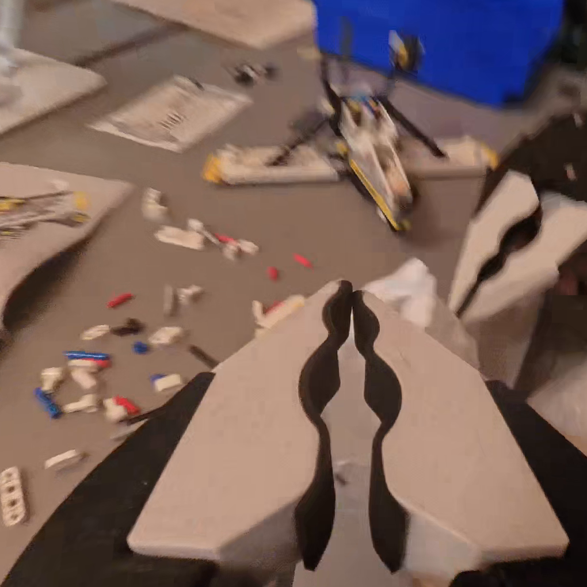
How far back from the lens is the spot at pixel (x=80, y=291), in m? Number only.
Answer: 0.354
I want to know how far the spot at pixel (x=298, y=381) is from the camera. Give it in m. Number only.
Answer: 0.093
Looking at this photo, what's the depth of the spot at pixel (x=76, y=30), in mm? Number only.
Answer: 704
